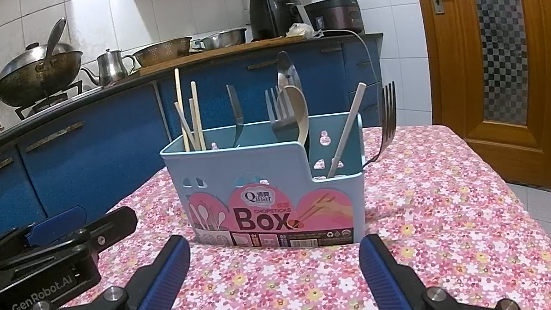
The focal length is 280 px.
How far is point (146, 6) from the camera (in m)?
0.99
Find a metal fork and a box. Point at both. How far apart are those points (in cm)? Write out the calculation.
Metal fork: at (386, 101), depth ≈ 18.0 cm
Box: at (258, 193), depth ≈ 24.6 cm
Difference in the image plane ≈ 11.6 cm
Depth difference = 24.6 - 18.0 = 6.6 cm
Total distance = sqrt(difference in the image plane^2 + depth difference^2) = sqrt(11.6^2 + 6.6^2) = 13.3 cm
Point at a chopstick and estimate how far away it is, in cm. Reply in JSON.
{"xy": [361, 87], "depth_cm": 24.1}
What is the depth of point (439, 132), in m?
0.45
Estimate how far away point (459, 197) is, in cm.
26.7
